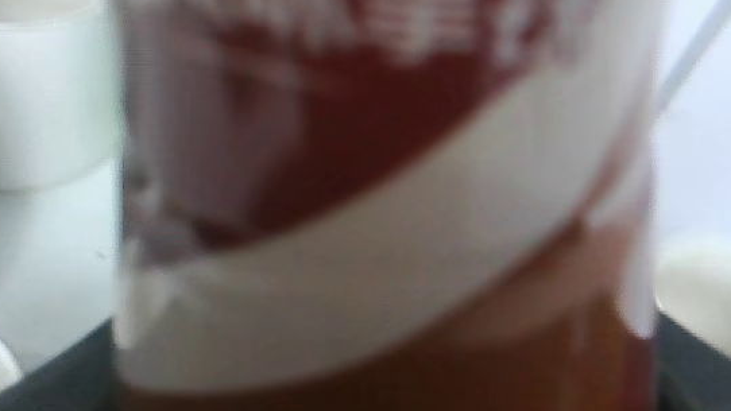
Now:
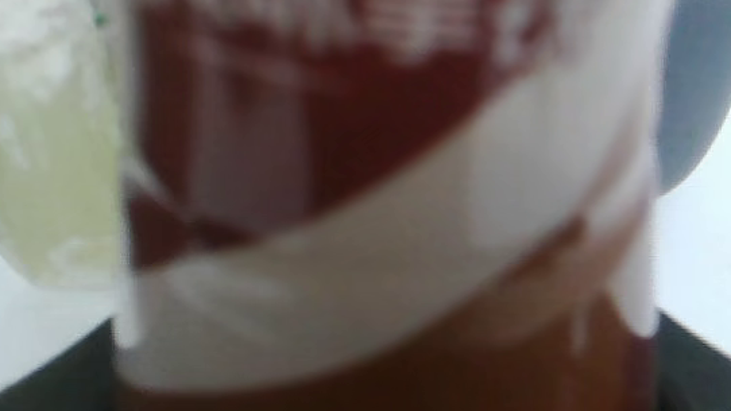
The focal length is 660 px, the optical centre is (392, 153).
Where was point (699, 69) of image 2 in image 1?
out of view
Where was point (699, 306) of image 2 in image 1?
out of view
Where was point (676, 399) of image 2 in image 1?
on the gripper
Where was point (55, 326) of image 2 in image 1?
out of view
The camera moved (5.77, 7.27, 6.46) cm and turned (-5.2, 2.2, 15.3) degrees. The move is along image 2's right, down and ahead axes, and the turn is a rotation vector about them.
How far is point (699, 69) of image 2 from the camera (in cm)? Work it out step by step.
Same point in image 1: out of view, so can't triangulate
Depth ~ 16.8 cm
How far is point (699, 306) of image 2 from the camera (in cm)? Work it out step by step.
Same point in image 1: out of view, so can't triangulate
Depth ~ 18.5 cm
